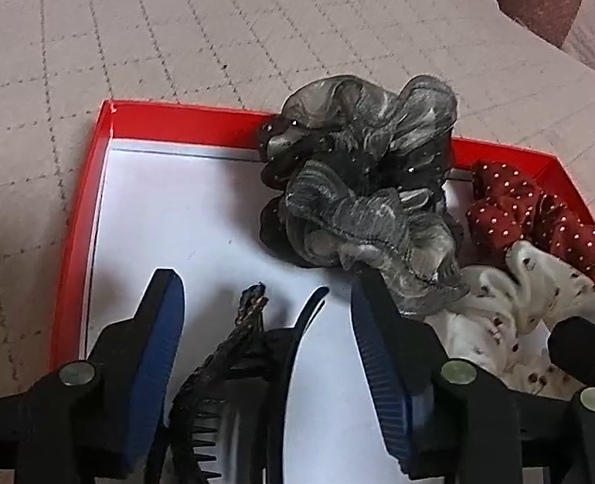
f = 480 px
Please tell me the depth of point [59, 308] as seen from the camera. (Unit: cm) 13.2
Measure how far point [450, 344] and point [301, 458] are from each other. (Unit: cm) 6.5
Estimate the camera's range to point [9, 151]. (Unit: cm) 18.8
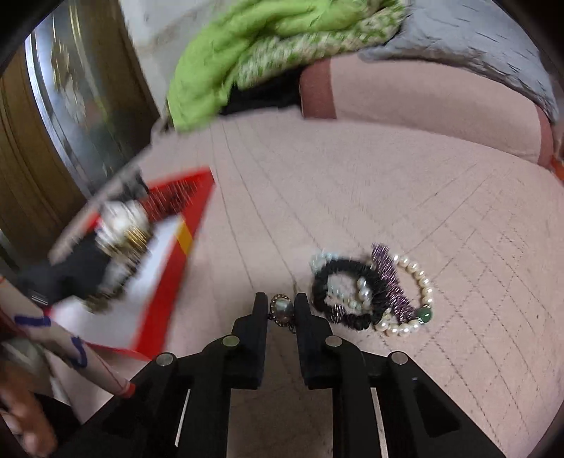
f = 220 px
Please tell me the depth of point [338, 312] as seen from the camera. (Unit: cm) 14.2
Measure how far point [284, 416] and point [402, 114] are from each other. (Unit: cm) 57.5
Estimate the camera's range to point [373, 212]. (Unit: cm) 21.3
